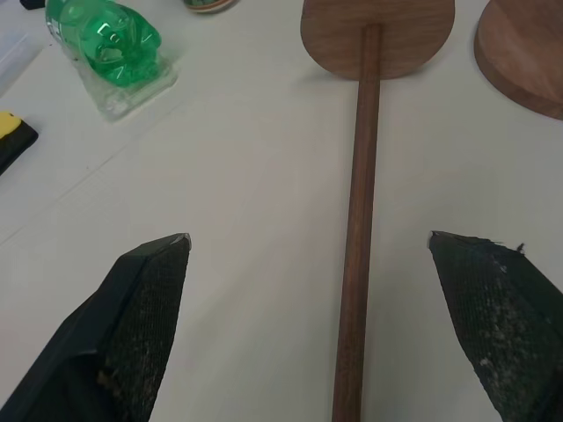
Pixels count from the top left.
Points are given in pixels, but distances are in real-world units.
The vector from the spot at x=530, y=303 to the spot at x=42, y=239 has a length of 0.289 m.
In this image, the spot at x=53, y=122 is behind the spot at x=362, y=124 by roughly 0.123 m.
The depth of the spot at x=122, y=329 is 0.061 m.
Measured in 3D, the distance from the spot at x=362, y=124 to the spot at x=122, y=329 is 0.159 m.
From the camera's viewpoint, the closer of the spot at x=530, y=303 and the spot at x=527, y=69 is the spot at x=530, y=303.
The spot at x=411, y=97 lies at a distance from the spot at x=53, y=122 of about 0.300 m.
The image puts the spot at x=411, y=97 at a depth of 0.227 m.
